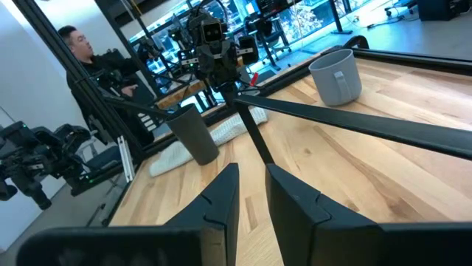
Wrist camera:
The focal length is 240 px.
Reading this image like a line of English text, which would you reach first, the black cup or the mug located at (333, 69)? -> the black cup
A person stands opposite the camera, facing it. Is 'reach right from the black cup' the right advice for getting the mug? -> no
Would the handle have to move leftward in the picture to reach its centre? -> yes
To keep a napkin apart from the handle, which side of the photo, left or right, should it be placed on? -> left
